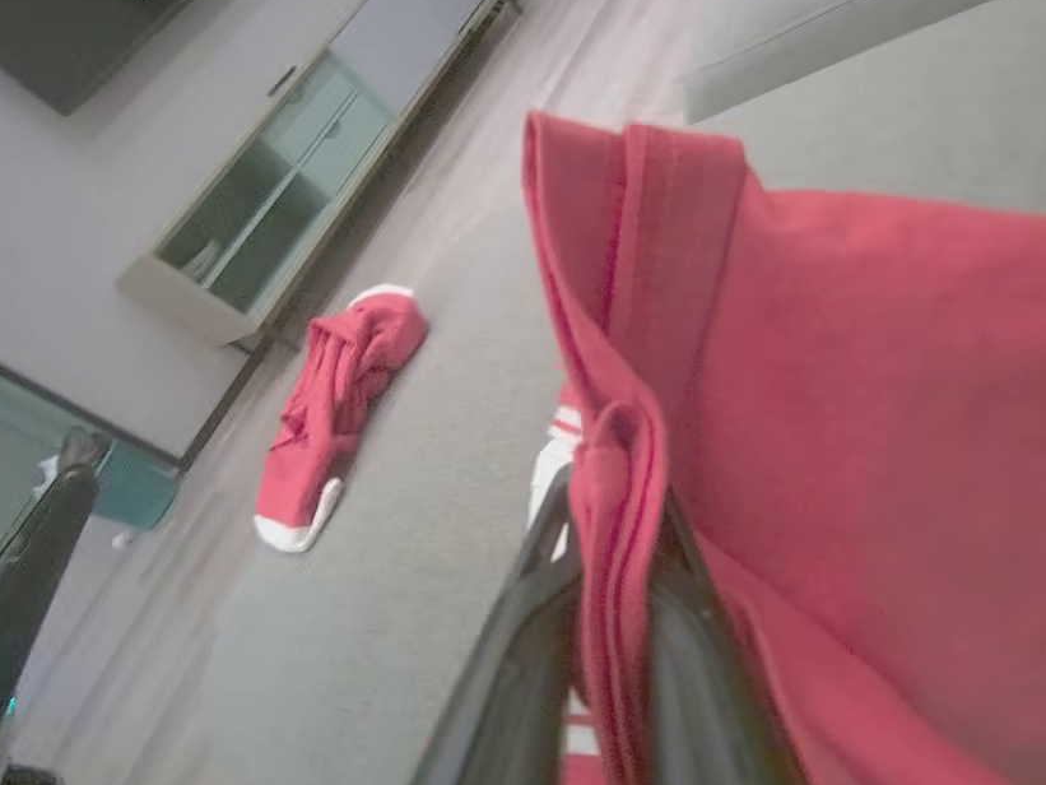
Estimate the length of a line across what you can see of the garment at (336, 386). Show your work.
Real size ~ 22.5 cm
Edge pixels: (258, 534), (390, 285)
Size in the image = sqrt((390 - 258)**2 + (534 - 285)**2) = 282 px
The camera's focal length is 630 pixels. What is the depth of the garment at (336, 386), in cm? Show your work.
Depth = focal length * real size / size in the image = 630 * 22.5 / 282 = 50.3 cm
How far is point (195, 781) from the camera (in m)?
1.191
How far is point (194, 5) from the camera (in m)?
2.147
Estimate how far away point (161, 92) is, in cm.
207.7
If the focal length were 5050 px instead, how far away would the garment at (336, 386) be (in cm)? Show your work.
Depth = focal length * real size / size in the image = 5050 * 22.5 / 282 = 402.9 cm
